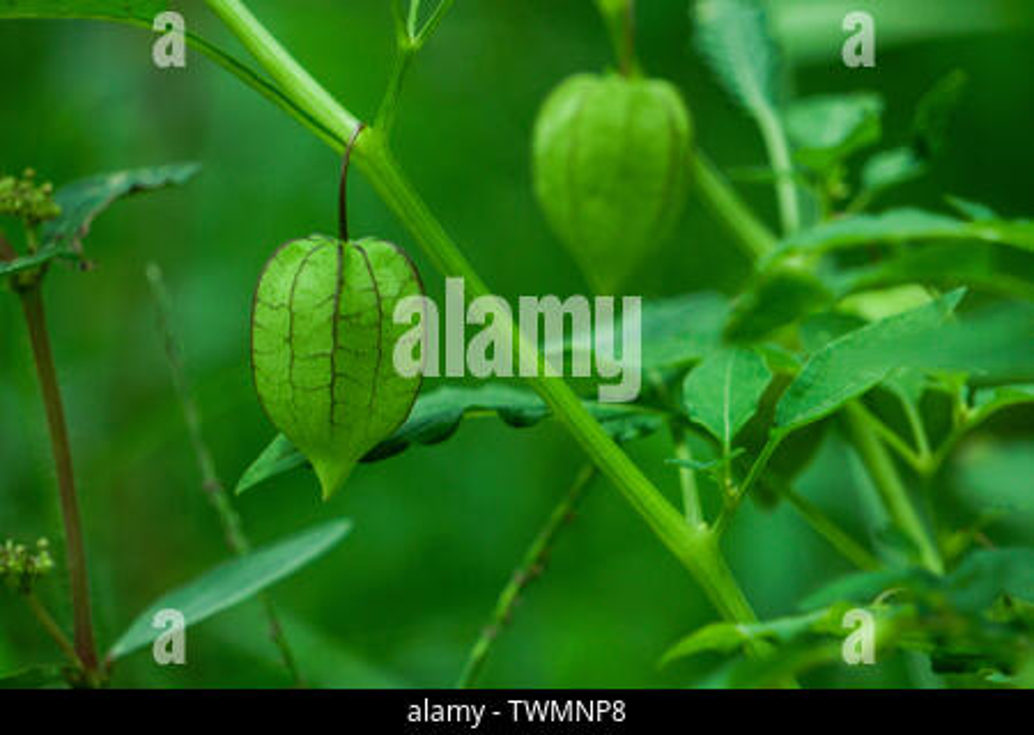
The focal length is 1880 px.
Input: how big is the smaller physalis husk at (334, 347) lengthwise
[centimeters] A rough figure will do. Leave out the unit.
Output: 3
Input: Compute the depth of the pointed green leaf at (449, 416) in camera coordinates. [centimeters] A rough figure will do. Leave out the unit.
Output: 22
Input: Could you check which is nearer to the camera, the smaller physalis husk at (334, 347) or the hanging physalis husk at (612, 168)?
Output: smaller physalis husk
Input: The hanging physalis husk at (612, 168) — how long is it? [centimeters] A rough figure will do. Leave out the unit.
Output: 3
